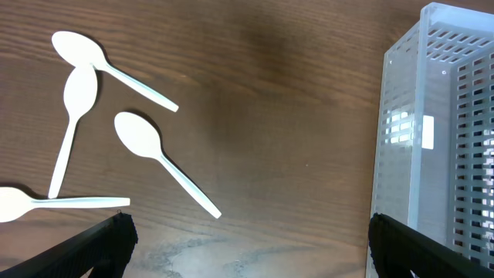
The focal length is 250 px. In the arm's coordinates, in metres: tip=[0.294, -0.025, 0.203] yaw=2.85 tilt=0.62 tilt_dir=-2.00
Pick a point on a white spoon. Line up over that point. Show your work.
White spoon: pixel (136, 131)
Going straight down, the gripper lands at: (230, 195)
Error right in the image ≈ -0.115 m
Error up in the image ≈ 0.074 m
Image right, in the arm's axes = (cos(yaw), sin(yaw)) = (cos(2.85), sin(2.85)) = (-0.958, 0.287)
Image up, in the arm's axes = (-sin(yaw), cos(yaw)) = (-0.287, -0.958)
Move = error right × image right + error up × image up = -0.115 × (-0.958, 0.287) + 0.074 × (-0.287, -0.958) = (0.089, -0.104) m
Goal = tip + move = (0.294, -0.025) + (0.089, -0.104) = (0.383, -0.129) m
Length of the move = √(0.089² + (-0.104)²) = 0.137 m
Lined up to begin with (within 0.02 m)? 0.137 ≥ 0.02, so no
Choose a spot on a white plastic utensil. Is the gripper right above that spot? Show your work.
White plastic utensil: pixel (81, 85)
Going straight down, the gripper lands at: (230, 195)
Error right in the image ≈ -0.183 m
Error up in the image ≈ 0.128 m
Image right, in the arm's axes = (cos(yaw), sin(yaw)) = (cos(2.85), sin(2.85)) = (-0.958, 0.287)
Image up, in the arm's axes = (-sin(yaw), cos(yaw)) = (-0.287, -0.958)
Move = error right × image right + error up × image up = -0.183 × (-0.958, 0.287) + 0.128 × (-0.287, -0.958) = (0.139, -0.175) m
Goal = tip + move = (0.294, -0.025) + (0.139, -0.175) = (0.433, -0.200) m
Length of the move = √(0.139² + (-0.175)²) = 0.223 m
Lined up (within 0.02 m)? 0.223 ≥ 0.02, so no
